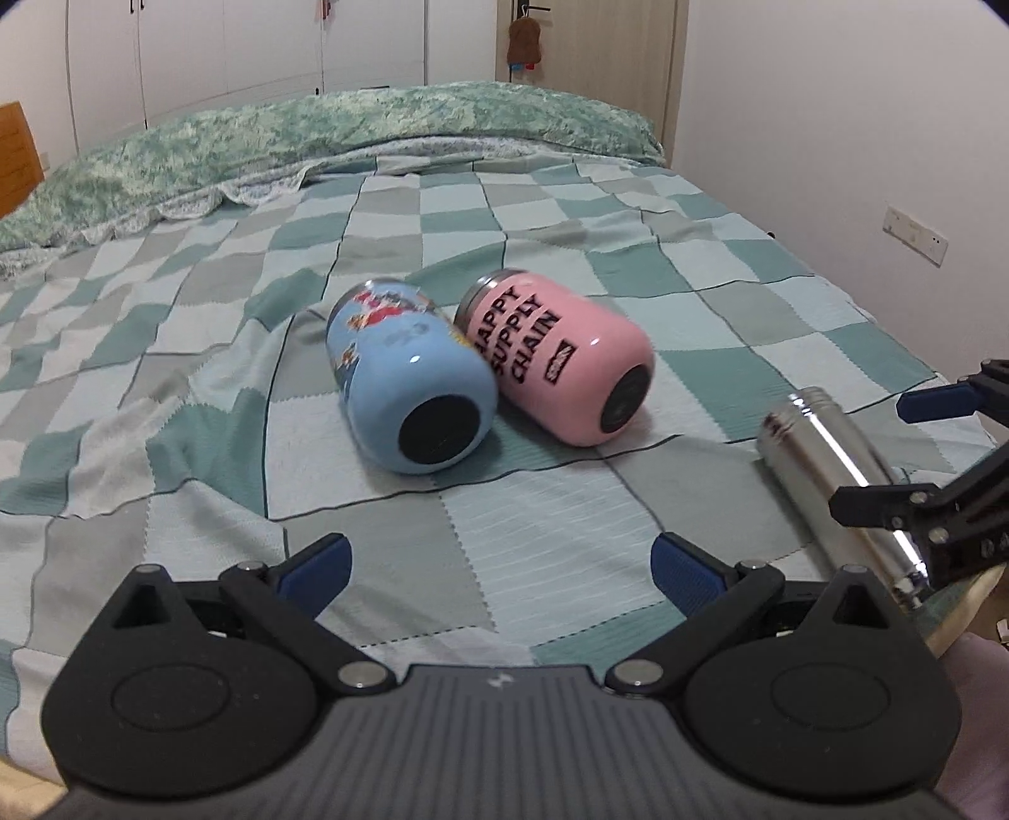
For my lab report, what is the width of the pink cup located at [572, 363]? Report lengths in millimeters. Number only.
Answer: 75
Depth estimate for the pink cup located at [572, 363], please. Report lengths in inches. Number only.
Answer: 10
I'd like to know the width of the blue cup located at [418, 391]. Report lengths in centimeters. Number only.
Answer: 8
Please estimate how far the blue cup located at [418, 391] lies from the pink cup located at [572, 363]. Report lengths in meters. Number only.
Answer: 0.08
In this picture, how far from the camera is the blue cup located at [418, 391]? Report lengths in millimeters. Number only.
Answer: 227
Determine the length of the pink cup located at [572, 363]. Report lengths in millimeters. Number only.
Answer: 130
